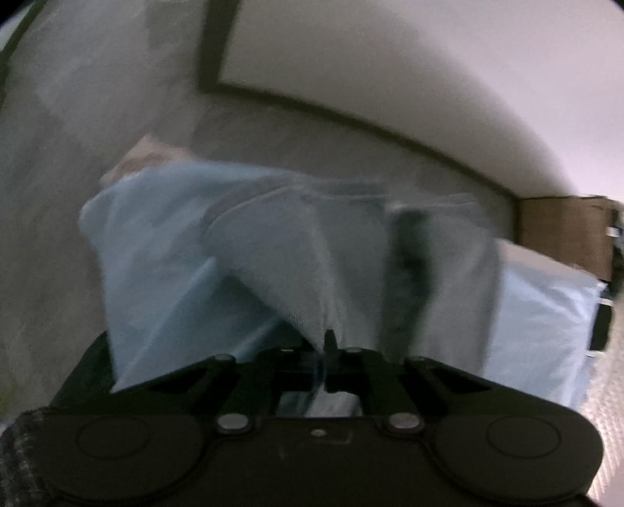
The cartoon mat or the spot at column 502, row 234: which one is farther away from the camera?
not in this picture
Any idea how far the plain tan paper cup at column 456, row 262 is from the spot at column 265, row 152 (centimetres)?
not in view
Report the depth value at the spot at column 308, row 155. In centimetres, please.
82.0 cm
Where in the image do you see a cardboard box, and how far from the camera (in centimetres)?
column 566, row 234, 100.5 cm
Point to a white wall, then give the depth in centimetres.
column 390, row 59, 49.6 cm
